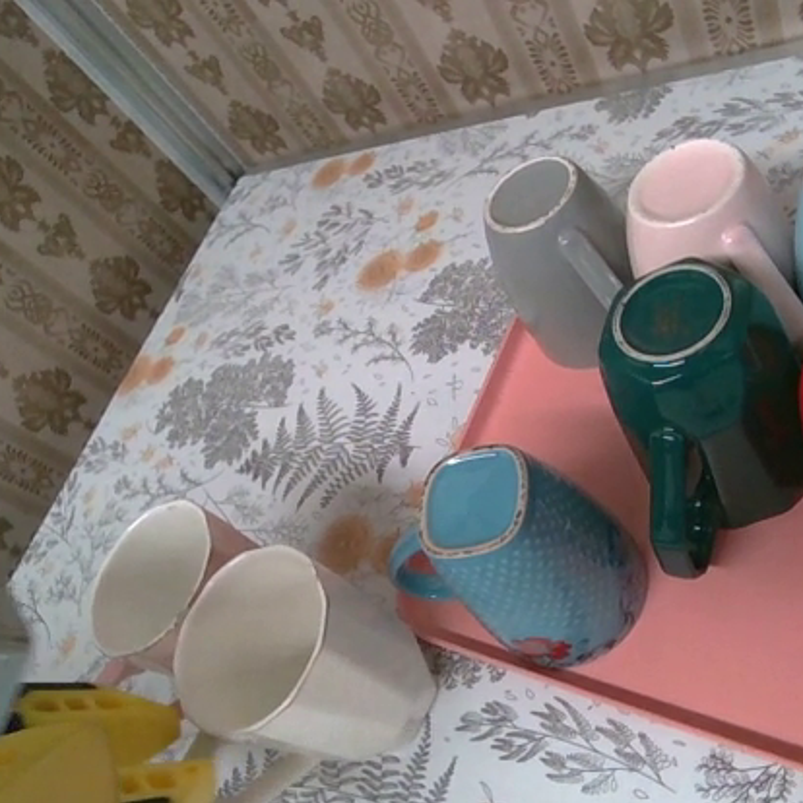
**With respect to the pink mug at column 703, row 202, does a leftward slide of the gripper in the camera image move it away from it or toward it?**
Away from it

**For 'the gripper does not have the pink mug at column 703, row 202 on its ___ side' to be inaccurate in the camera view, which word goes in the blank, left or right?**
Right

**If you tore the picture into two strips with a vertical tear separating the dark green mug at column 697, row 357 from the gray mug at column 555, row 231, which strip would the dark green mug at column 697, row 357 be on, the left or right strip?**
Right

**If the gray mug at column 555, row 231 and the white mug at column 284, row 668 were packed in a box in reverse order from how the photo shows them, which side would the gray mug at column 555, row 231 be on, right or left?**
Left

**Seen from the camera, does reaching the dark green mug at column 697, row 357 from its left put the hand between the white mug at column 284, row 668 and the dark green mug at column 697, row 357?**
Yes

